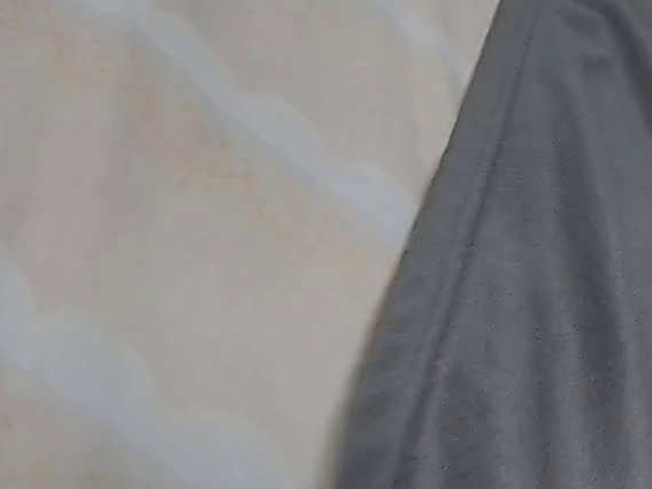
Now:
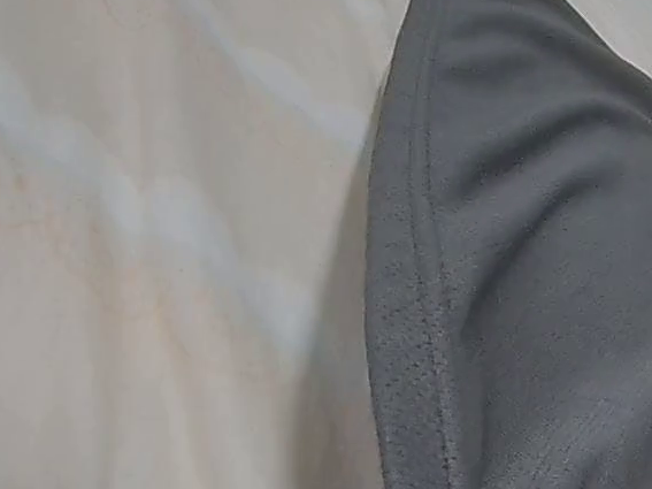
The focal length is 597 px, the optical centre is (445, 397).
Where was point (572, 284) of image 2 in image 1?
[642, 404]
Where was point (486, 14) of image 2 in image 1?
[578, 35]
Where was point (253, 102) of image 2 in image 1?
[231, 172]
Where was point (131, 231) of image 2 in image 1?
[26, 377]
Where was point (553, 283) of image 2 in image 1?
[617, 404]
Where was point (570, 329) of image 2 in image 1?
[630, 470]
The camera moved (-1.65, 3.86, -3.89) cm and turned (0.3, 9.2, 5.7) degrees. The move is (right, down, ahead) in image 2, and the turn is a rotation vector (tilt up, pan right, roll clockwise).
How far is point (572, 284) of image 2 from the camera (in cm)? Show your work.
In image 1: (642, 404)
Lens distortion: small
Corrected for the turn = (642, 404) rotated by (-0.3, -9.2, -5.7) degrees = (540, 393)
Shift in y = 393 - 284 = 109 px
Pixels from centre = 393 - 397 = -4 px
Depth = (focal length · move down - pixels from centre · move ahead) / shift = (597 · 3.86 - (-4) · (-3.89)) / 109 = (2304.42 - 15.56) / 109 = 2288.86 / 109 = 21.0 cm
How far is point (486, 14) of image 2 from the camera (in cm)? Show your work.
In image 1: (578, 35)
Lens distortion: too large to triangulate
Estimated depth ≈ 26.9 cm
